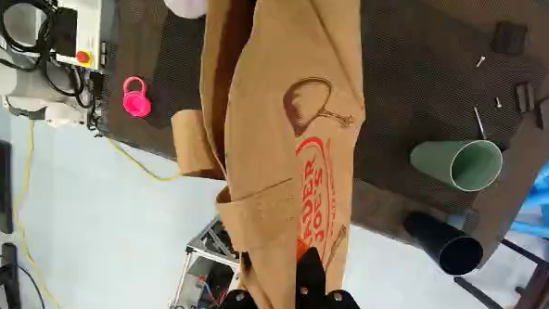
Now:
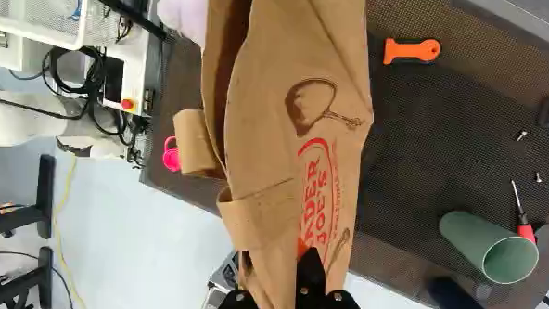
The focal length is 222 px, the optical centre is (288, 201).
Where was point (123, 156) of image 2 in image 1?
[83, 122]
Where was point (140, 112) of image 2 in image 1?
[97, 67]
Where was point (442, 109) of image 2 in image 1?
[406, 37]
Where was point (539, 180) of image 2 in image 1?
[499, 105]
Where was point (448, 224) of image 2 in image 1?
[418, 153]
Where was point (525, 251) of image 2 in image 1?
[489, 156]
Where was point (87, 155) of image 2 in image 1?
[42, 117]
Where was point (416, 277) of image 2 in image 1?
[392, 215]
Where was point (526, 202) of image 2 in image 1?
[488, 129]
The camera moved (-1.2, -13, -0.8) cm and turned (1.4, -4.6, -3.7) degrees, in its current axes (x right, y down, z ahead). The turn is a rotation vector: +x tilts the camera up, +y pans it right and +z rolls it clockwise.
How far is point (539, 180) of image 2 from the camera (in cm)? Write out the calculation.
In image 1: (499, 105)
Lens distortion: too large to triangulate
Depth by eye ≈ 47.6 cm
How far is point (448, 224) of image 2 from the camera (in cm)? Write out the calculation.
In image 1: (418, 153)
Lens distortion: small
With the camera's turn undone = (418, 153) rotated by (-1.4, 4.6, 3.7) degrees = (445, 166)
Shift in y = 166 - 224 = -58 px
Pixels from centre = 166 - 201 = -35 px
Depth = (focal length × move down - pixels from centre × move ahead) / shift = (222 × (-13) - (-35) × (-0.8)) / (-58) = (-2886 - 28) / (-58) = -2914 / (-58) = 50.2 cm
